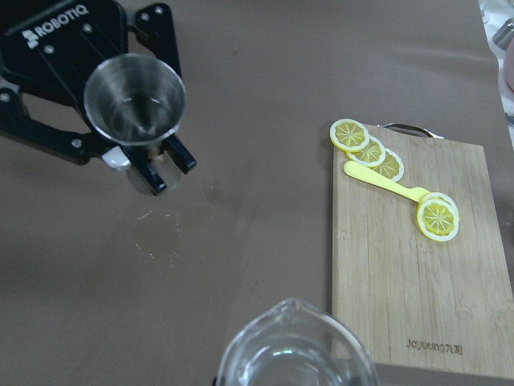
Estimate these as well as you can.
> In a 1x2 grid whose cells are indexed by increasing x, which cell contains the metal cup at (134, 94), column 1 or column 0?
Column 0.
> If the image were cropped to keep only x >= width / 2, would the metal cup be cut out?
Yes.
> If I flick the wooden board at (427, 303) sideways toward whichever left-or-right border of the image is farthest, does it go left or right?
Left.
